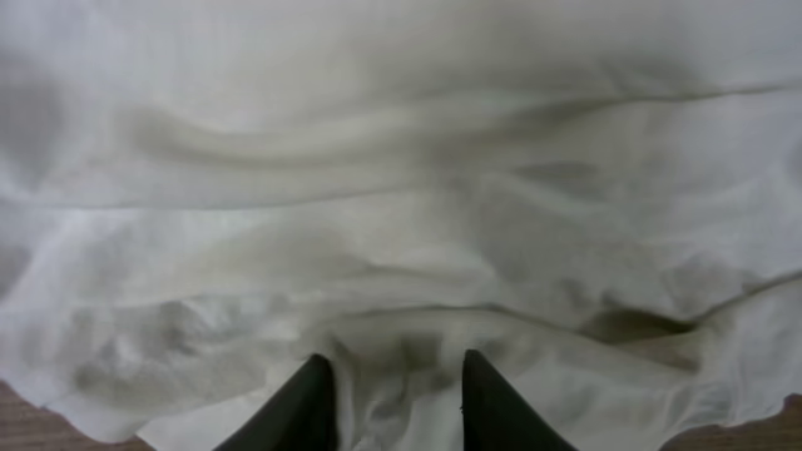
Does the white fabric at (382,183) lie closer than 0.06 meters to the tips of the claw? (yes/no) yes
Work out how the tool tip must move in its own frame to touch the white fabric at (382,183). 0.004 meters left, 0.038 meters up, 0.024 meters forward
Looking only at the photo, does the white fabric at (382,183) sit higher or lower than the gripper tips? higher
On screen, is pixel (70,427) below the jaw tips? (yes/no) yes
